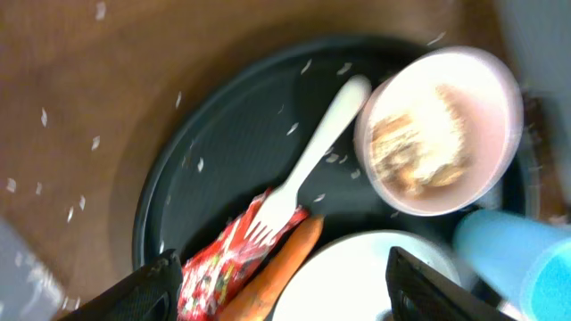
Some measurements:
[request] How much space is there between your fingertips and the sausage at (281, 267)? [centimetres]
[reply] The sausage at (281, 267) is 16 centimetres away.
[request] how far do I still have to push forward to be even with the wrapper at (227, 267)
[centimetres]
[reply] Looks like 11 centimetres.
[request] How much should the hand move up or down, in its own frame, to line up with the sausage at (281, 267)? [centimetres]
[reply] Move 11 centimetres down.
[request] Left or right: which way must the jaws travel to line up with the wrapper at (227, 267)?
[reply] My answer: left.
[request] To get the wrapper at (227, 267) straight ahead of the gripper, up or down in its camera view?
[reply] Down in the wrist-cam view.
